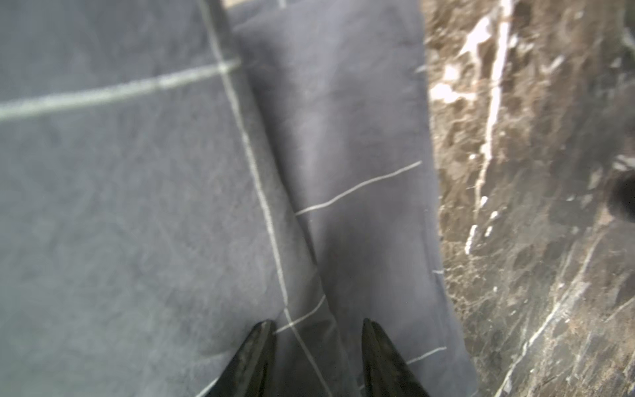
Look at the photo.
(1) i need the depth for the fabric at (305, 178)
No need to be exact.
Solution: 10 centimeters
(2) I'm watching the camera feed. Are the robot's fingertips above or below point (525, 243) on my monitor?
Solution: below
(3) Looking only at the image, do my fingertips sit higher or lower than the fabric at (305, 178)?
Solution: lower
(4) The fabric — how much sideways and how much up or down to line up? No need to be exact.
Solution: 0 centimeters left; 5 centimeters up
